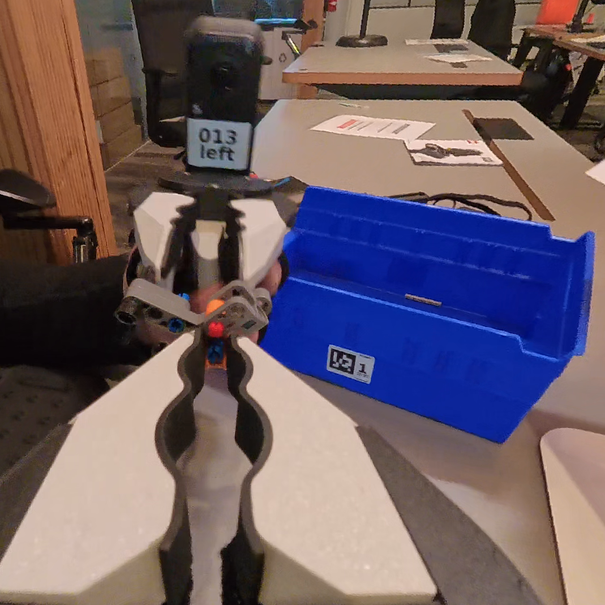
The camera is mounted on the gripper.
Q1. I'm trying to figure out if the surface at (x=504, y=490) or the surface at (x=116, y=70) is closer to the camera. Which?
A1. The surface at (x=504, y=490)

Q2. What depth would a depth sensor at the camera report for the surface at (x=249, y=436)? [inches]
A2. 4.0 in

Q3. For the log: distance between the surface at (x=227, y=256) and the surface at (x=311, y=113)? [inches]
A3. 55.9 in

